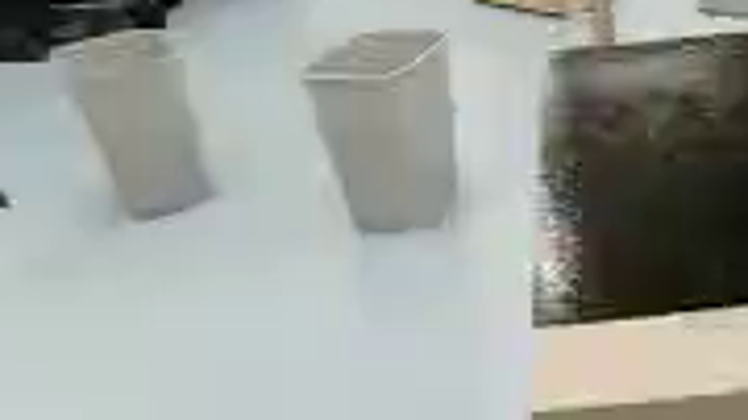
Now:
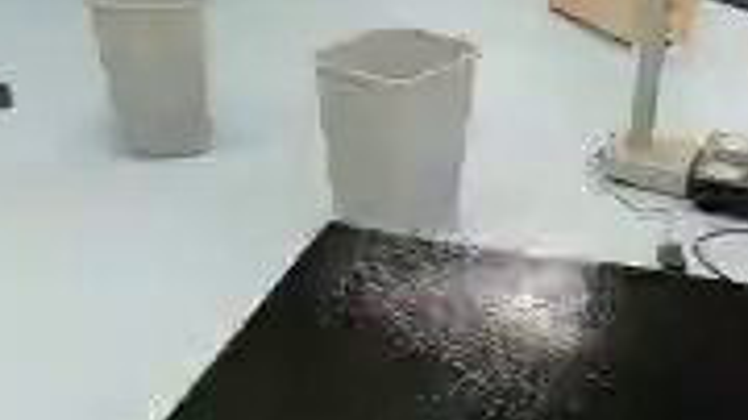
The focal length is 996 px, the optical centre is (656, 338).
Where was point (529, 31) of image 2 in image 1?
[464, 27]
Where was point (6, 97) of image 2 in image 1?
[0, 199]
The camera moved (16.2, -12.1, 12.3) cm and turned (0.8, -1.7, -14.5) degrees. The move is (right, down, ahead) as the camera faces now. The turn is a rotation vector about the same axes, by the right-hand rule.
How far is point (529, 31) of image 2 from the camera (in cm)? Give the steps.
Match in image 1: (464, 27)
Lens distortion: small
Without the rotation = (464, 27) rotated by (-0.8, 1.7, 14.5) degrees = (576, 9)
Parallax in x = 576 − 529 = 47 px
Pixels from centre = 576 − 656 = -80 px
Depth = (focal length × move right − pixels from centre × move ahead) ÷ parallax = (996 × 16.2 − (-80) × 12.3) ÷ 47 = (16135.2 − (-984)) ÷ 47 = 17119.2 ÷ 47 = 364.2 cm
